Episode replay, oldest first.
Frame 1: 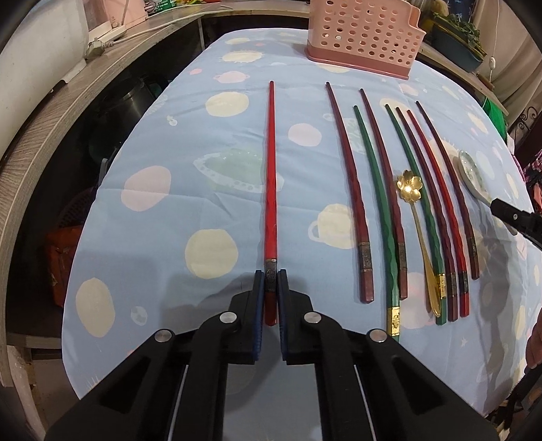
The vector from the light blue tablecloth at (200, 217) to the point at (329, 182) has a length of 10 cm.
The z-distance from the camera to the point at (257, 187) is 15 cm.
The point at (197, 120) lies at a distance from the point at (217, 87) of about 6 cm.
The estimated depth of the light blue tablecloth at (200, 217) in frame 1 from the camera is 14 cm.
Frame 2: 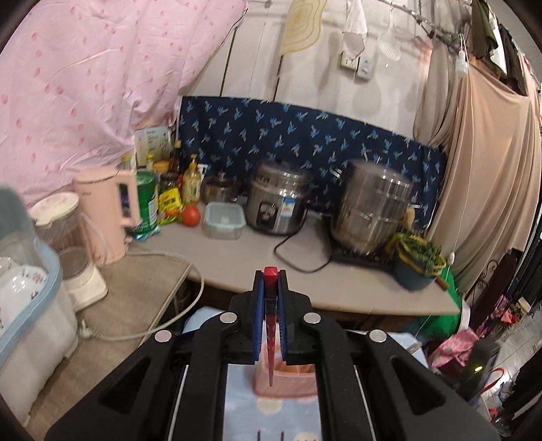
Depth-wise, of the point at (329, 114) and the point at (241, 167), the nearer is the point at (329, 114).
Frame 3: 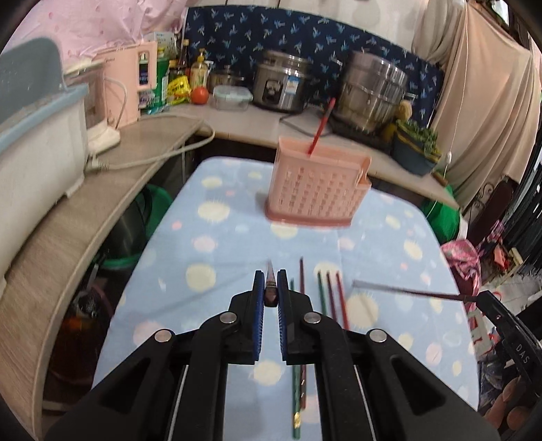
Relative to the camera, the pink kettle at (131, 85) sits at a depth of 41 cm.
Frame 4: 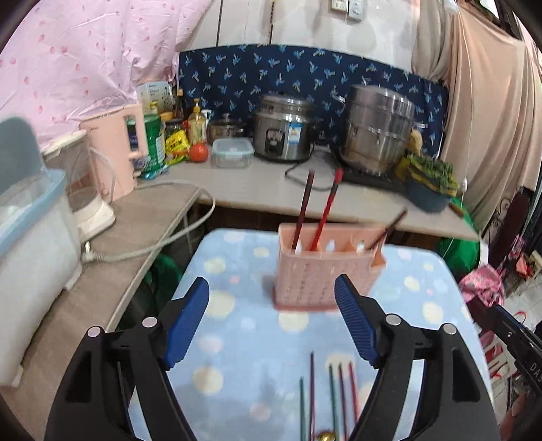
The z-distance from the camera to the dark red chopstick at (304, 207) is 32 cm.
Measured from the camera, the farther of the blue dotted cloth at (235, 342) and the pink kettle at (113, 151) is the pink kettle.
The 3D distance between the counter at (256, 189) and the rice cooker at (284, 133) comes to 26 cm.
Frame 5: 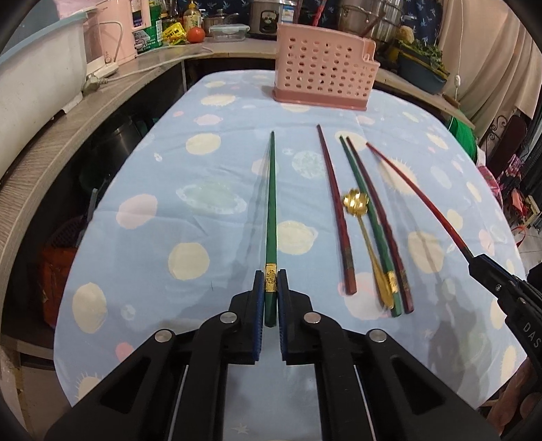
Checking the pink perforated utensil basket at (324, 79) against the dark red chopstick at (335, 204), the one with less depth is the dark red chopstick.
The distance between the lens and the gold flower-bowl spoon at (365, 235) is 19 cm.
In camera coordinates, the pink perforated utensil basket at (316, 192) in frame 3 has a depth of 36 cm.
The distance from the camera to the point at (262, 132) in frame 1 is 18 cm.
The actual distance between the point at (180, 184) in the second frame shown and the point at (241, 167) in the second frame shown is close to 33 cm.
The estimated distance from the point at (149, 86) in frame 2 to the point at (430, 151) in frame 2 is 137 cm.
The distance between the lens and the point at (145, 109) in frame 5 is 48 cm.
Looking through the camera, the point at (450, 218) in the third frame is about 80 cm away.
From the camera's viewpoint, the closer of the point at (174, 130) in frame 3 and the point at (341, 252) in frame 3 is the point at (341, 252) in frame 3.
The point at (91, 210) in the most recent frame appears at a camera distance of 35 cm.
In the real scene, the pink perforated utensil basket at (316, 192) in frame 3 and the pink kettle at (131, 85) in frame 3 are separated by 58 cm, point to point.
